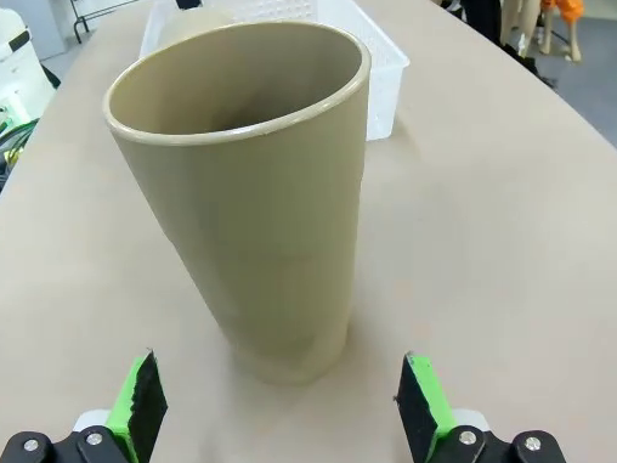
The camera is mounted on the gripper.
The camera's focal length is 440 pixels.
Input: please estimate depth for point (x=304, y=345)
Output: Roughly 19.2 centimetres.
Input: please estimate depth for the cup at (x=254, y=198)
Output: Roughly 12.1 centimetres.
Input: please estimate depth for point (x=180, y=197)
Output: Roughly 12.3 centimetres.
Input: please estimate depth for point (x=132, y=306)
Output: Roughly 26.7 centimetres.
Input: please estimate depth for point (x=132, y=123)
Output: Roughly 14.6 centimetres.
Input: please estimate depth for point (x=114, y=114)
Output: Roughly 13.1 centimetres.
